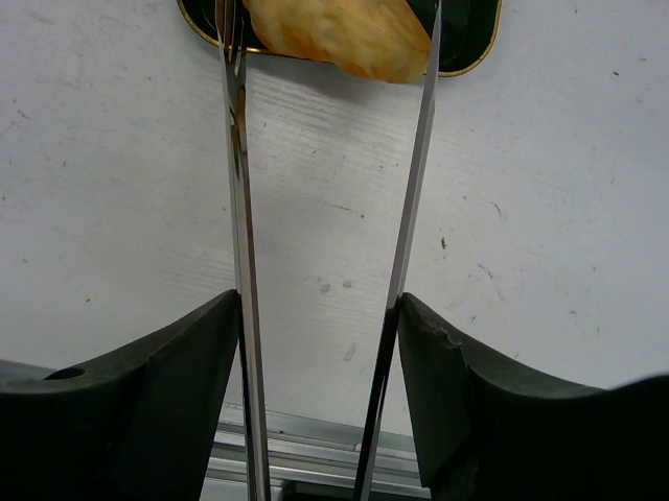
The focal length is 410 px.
Q: How much approach distance remains between the fingertips and the dark tray at (470, 20)? Round it.
A: 0.19 m
Q: How far from the tips of my gripper is the croissant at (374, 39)? Round it.
A: 0.13 m
Q: Does the end effector need a leftward or rightward shift to align with the dark tray at (470, 20)?
A: Right
